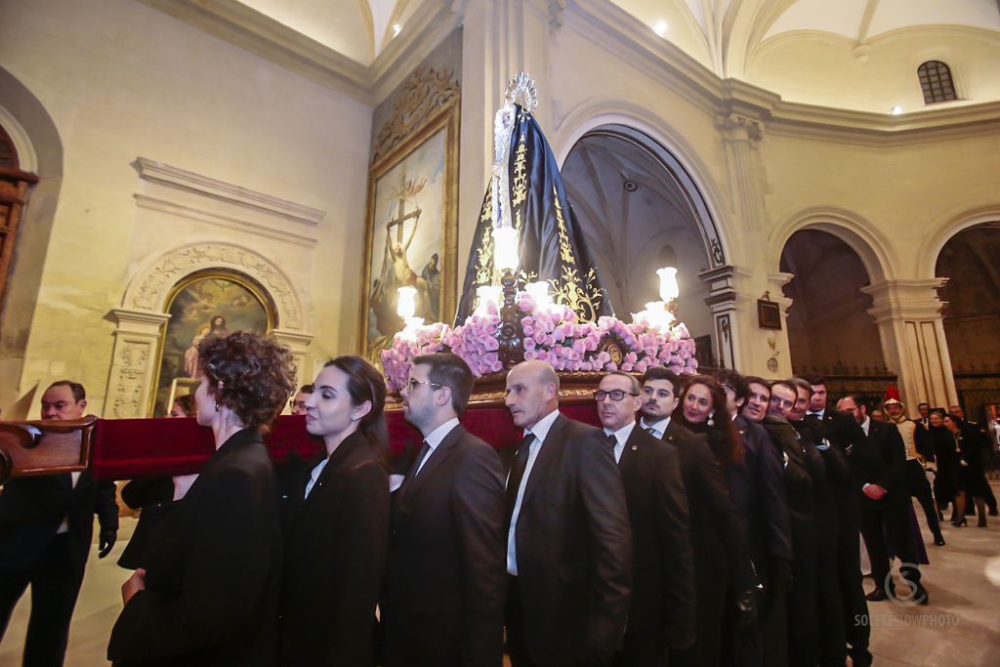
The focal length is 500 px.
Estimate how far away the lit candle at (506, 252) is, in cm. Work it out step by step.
Edges: (505, 226), (506, 272)
Physical span: about 30.5 cm
Span in the image = sqrt((506 - 505)^2 + (272 - 226)^2) = 46 px
Distance = focal length * physical span / span in the image = 500 * 30.5 / 46 = 331.5 cm
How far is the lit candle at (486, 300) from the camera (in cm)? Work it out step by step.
Edges: (486, 285), (486, 312)
Physical span: about 19.3 cm
Span in the image = 312 - 285 = 27 px
Distance = focal length * physical span / span in the image = 500 * 19.3 / 27 = 357.4 cm
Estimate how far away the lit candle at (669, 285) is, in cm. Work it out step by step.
Edges: (666, 266), (670, 302)
Physical span: about 32.3 cm
Span in the image = sqrt((670 - 666)^2 + (302 - 266)^2) = 36 px
Distance = focal length * physical span / span in the image = 500 * 32.3 / 36 = 448.6 cm
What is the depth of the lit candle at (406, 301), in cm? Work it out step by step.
Edges: (407, 286), (406, 320)
Physical span: about 33.2 cm
Span in the image = sqrt((407 - 406)^2 + (320 - 286)^2) = 34 px
Distance = focal length * physical span / span in the image = 500 * 33.2 / 34 = 488.2 cm
